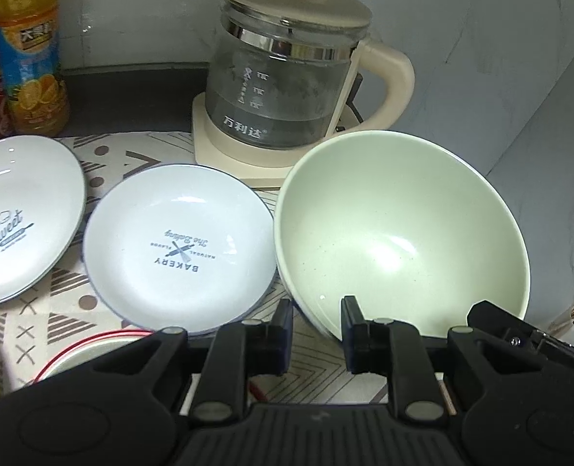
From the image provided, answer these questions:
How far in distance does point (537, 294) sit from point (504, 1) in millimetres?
748

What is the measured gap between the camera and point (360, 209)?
232 mm

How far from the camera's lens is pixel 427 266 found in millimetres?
228

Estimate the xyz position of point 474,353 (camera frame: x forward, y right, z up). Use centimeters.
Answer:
(8.0, 4.7, -3.1)

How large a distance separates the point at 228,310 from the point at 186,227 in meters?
0.097

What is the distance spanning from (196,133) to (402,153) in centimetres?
26.5

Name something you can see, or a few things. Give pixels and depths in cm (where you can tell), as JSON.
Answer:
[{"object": "orange juice bottle", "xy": [28, 36]}, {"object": "glass kettle", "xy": [289, 76]}, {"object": "red-rimmed dish", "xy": [84, 351]}, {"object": "large pale green bowl", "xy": [401, 231], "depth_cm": 23.7}]

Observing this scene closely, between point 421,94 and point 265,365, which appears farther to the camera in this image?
point 421,94

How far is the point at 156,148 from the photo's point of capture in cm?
40.1

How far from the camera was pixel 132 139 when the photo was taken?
0.400 meters

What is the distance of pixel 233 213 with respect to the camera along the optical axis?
35.6 cm

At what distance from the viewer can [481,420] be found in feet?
0.172

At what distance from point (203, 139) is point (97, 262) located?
19.0cm

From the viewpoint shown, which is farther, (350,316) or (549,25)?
(549,25)

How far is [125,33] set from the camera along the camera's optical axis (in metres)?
0.387

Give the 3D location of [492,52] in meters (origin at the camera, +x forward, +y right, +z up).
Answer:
(0.557, 0.392, 0.352)

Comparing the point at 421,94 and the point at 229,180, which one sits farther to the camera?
the point at 421,94

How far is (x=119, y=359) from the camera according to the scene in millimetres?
82
